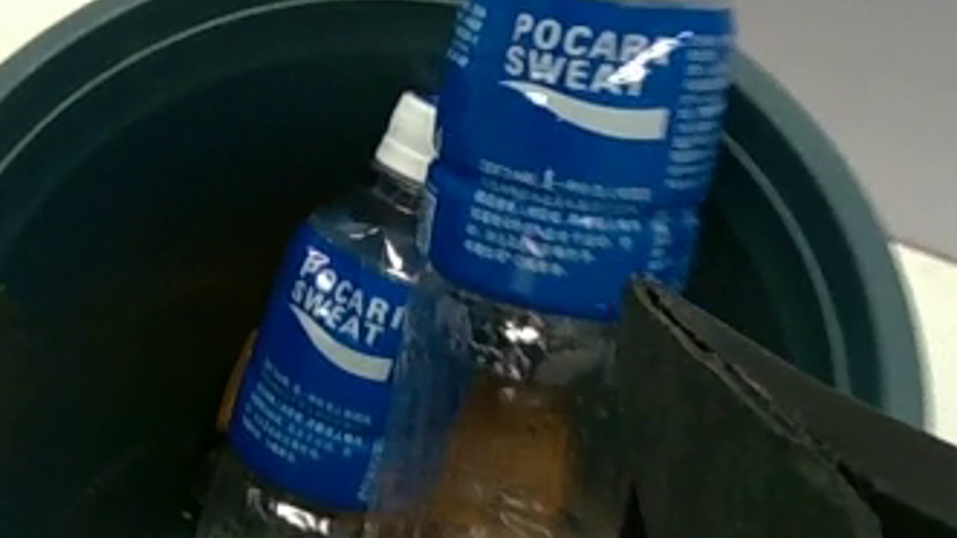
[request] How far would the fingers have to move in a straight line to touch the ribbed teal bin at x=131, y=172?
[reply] around 16.8 centimeters
